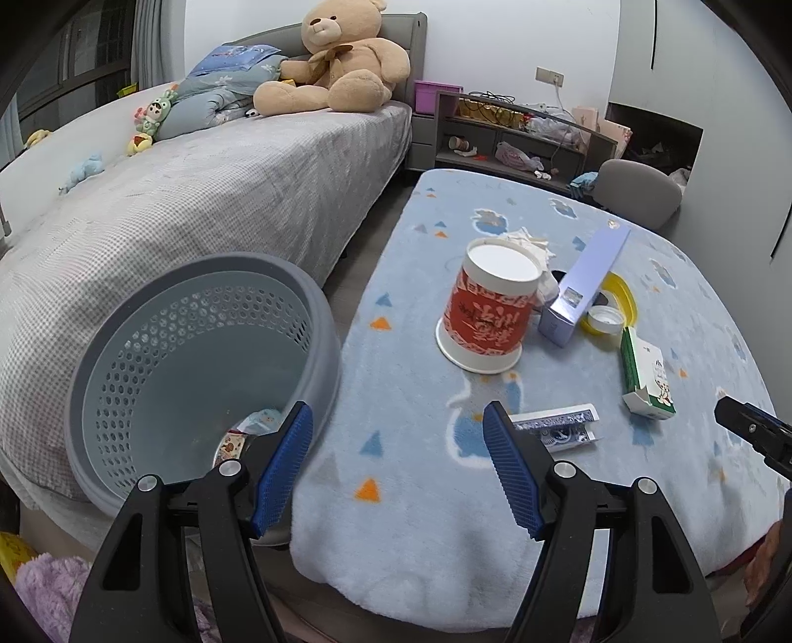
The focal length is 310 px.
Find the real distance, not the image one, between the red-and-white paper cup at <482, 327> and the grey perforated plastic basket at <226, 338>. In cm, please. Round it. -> 29
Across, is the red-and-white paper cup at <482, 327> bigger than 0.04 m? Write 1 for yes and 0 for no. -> 1
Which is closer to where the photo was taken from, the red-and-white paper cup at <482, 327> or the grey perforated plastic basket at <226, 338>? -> red-and-white paper cup
